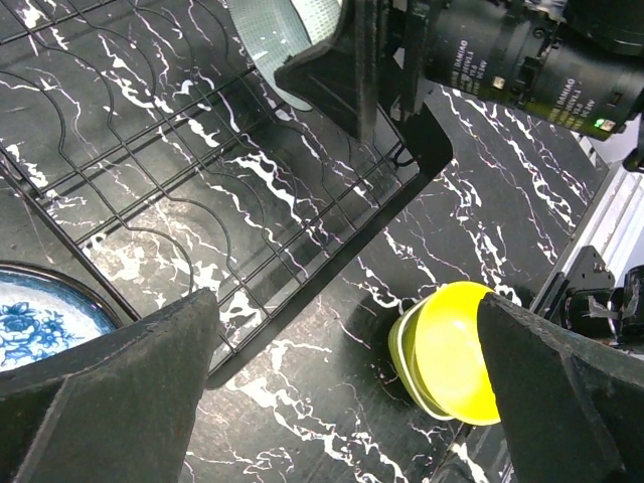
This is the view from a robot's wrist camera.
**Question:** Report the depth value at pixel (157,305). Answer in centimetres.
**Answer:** 32.1cm

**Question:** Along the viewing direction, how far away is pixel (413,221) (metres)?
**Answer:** 0.433m

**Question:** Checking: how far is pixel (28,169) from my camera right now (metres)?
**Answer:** 0.303m

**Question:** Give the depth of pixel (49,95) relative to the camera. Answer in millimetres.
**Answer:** 316mm

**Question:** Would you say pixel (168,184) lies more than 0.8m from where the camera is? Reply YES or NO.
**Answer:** NO

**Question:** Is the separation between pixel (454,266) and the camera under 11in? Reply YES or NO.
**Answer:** NO

